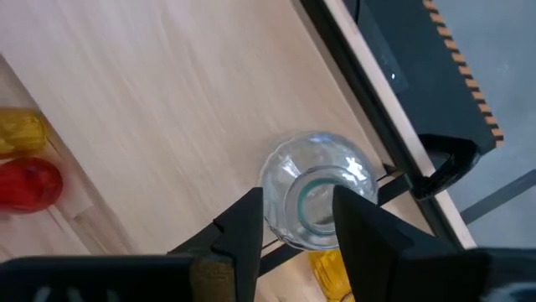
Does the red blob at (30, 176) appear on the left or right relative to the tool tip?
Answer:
Confirmed: left.
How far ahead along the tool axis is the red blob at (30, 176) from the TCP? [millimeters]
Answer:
That'd be 190 mm.
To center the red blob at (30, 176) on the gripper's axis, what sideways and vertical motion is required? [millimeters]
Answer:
It's 296 mm to the left and 82 mm down.
